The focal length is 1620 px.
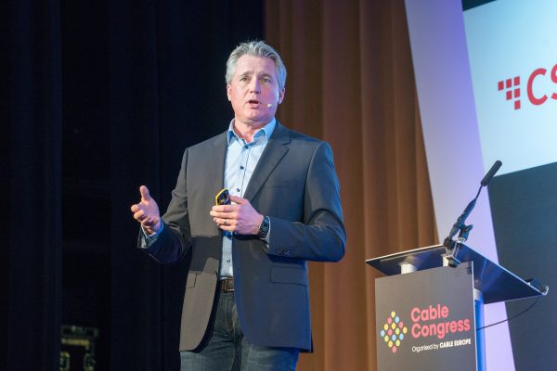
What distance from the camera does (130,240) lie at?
837cm

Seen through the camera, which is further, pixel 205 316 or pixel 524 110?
pixel 524 110

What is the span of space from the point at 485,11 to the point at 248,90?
2.94 m

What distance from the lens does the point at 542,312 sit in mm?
6773

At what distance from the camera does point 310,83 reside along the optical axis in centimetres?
957

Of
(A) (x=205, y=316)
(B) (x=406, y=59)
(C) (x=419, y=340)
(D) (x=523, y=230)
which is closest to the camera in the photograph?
(A) (x=205, y=316)

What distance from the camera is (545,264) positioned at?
22.4 feet

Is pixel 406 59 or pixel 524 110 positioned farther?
pixel 406 59

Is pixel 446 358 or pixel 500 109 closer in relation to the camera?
pixel 446 358

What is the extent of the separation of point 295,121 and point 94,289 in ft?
5.84

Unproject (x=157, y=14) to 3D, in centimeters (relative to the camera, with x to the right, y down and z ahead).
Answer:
(-69, -98, 922)

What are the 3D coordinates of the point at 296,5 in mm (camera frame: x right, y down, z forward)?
(109, -1087, 9734)

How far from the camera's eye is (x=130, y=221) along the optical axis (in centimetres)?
839

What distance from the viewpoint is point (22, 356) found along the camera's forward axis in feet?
24.4

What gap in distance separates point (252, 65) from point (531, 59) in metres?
2.35

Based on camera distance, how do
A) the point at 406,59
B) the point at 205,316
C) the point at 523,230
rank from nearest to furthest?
1. the point at 205,316
2. the point at 523,230
3. the point at 406,59

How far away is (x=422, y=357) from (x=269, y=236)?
1.16 metres

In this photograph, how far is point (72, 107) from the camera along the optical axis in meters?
8.59

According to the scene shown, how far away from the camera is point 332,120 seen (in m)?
9.15

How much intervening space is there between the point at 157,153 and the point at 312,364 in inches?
56.8

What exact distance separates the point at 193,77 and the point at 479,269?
4231 millimetres

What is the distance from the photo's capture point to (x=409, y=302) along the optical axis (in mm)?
5508

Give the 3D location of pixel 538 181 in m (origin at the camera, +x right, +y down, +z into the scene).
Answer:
(1.13, -0.02, 7.00)
